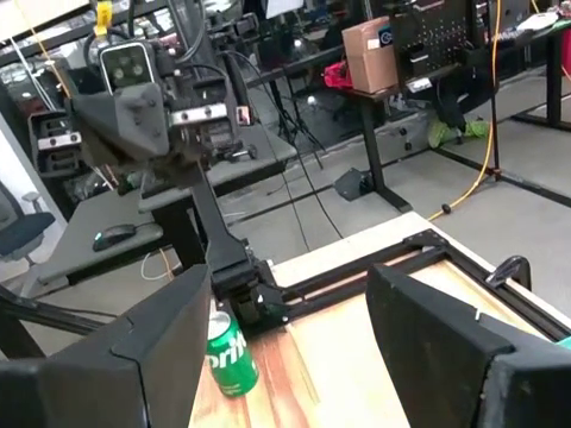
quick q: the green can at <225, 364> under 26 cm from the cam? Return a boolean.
false
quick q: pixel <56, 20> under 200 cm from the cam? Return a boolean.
false
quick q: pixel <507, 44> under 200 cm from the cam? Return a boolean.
false
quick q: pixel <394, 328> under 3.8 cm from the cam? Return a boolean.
false
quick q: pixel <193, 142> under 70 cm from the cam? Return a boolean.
true
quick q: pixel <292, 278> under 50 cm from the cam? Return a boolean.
false
